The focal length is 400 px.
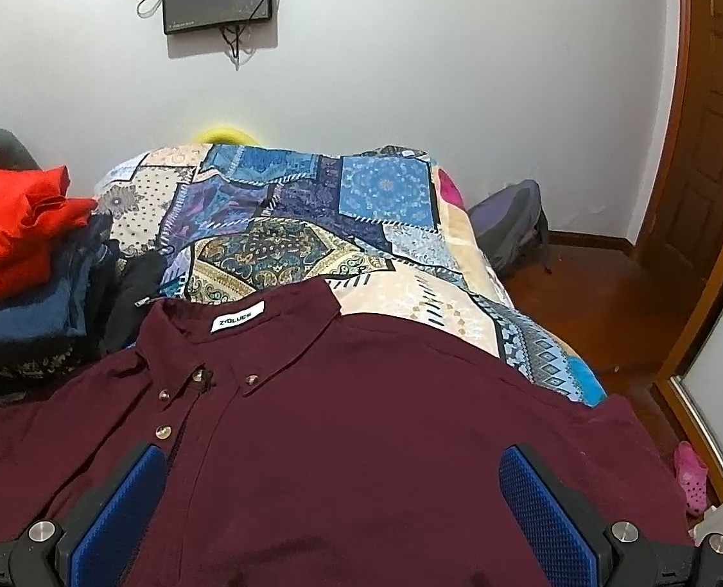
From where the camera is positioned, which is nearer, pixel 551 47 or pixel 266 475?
pixel 266 475

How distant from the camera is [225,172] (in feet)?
2.46

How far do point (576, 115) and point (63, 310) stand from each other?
1951mm

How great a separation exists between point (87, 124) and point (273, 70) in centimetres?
78.6

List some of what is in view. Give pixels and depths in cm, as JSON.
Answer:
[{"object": "dark red button shirt", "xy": [342, 459], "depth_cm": 20.2}]

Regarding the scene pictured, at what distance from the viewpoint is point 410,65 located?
1.34 m

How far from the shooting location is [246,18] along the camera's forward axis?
1086mm

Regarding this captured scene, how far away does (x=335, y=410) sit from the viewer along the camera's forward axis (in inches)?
9.49

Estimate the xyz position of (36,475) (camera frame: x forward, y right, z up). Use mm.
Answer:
(198, -244, -131)

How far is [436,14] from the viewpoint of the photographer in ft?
4.00

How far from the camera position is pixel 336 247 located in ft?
1.44

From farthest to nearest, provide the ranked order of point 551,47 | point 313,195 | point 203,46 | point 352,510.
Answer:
point 551,47, point 203,46, point 313,195, point 352,510

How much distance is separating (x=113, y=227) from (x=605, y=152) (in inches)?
80.14

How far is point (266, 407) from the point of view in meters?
0.25

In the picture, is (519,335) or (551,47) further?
(551,47)

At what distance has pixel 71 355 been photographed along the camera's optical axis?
335 mm

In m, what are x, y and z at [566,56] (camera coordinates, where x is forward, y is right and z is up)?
(1.337, 0.910, 1.057)

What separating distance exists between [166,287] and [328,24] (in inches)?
48.93
